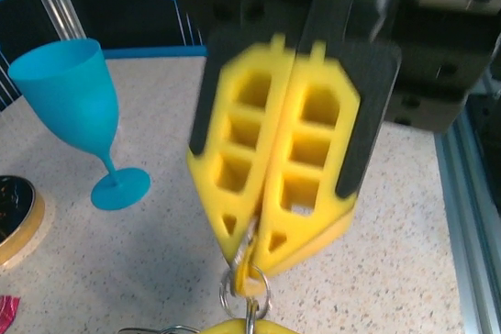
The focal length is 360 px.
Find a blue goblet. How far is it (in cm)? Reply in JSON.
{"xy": [63, 79], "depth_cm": 29.7}
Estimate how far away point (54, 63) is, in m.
0.35
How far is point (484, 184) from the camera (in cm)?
36.6
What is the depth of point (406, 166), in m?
0.40
